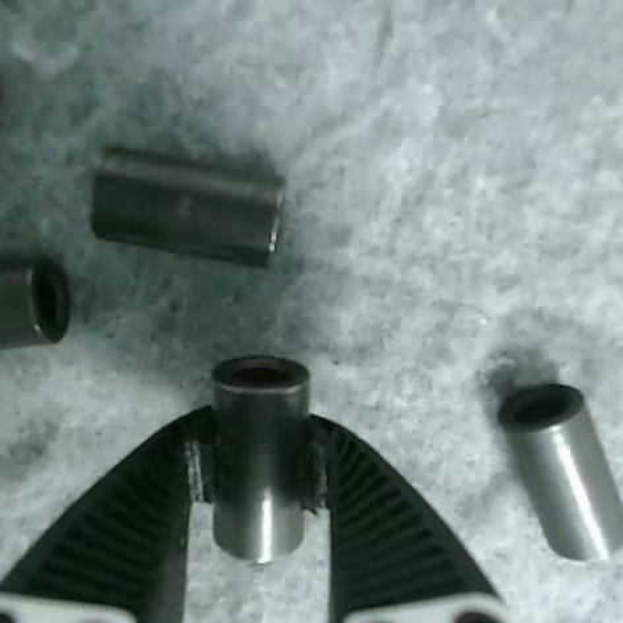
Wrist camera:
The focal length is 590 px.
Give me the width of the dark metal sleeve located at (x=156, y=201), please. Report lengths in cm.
Approx. 1.6 cm.
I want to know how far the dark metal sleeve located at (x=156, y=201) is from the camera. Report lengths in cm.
Approx. 10.7 cm.
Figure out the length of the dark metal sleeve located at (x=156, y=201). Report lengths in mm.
Approx. 34 mm.
